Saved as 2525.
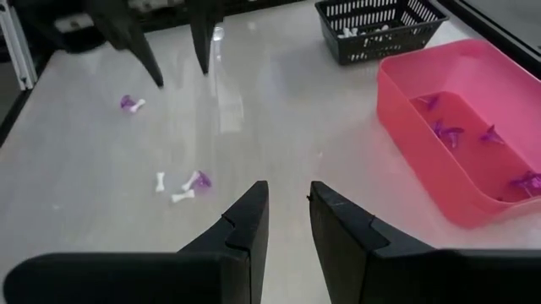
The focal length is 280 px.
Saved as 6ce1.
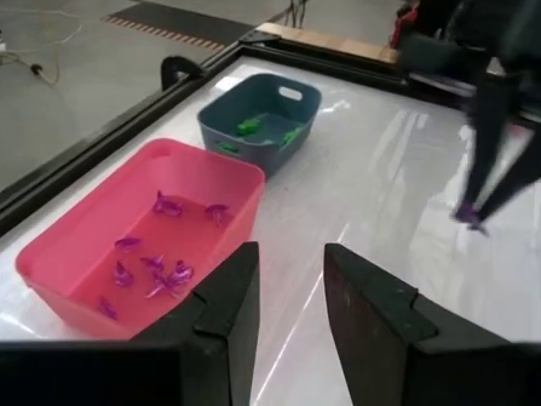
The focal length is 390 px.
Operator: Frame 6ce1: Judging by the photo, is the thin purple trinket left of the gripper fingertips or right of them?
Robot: left
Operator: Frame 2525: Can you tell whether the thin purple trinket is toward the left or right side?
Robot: right
